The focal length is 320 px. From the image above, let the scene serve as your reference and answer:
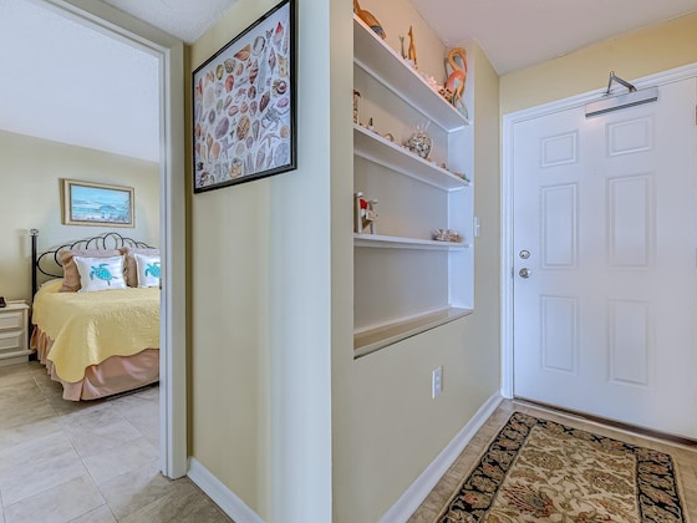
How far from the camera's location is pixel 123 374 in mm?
2401

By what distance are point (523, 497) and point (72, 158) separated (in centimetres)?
512

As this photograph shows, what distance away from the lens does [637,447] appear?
1.83m

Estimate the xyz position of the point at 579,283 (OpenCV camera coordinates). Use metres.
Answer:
(1.49, 0.14, 2.19)

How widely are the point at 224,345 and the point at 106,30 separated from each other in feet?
4.63

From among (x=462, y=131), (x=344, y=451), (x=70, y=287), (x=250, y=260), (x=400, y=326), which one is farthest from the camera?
(x=70, y=287)

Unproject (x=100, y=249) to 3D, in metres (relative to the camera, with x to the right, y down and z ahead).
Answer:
(-3.11, -0.15, 3.85)

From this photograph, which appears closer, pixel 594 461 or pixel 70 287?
pixel 594 461

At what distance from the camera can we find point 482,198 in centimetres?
214

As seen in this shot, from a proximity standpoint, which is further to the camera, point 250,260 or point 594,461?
point 594,461

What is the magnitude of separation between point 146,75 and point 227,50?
1.48 metres

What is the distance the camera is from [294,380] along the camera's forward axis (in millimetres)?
1061

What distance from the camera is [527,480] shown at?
1.54 m

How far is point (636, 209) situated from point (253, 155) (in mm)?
2217

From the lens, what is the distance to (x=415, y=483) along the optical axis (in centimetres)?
139

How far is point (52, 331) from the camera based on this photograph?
8.16 ft

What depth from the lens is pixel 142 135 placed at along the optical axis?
11.2 ft

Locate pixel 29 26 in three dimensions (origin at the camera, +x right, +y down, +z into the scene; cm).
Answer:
(-180, -132, 172)

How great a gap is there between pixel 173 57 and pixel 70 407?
7.99ft

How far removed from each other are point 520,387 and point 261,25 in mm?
2647

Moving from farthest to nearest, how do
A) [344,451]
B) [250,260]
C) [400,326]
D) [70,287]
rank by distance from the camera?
[70,287] → [400,326] → [250,260] → [344,451]

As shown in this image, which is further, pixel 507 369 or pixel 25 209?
pixel 25 209

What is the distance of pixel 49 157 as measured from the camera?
3.49 metres
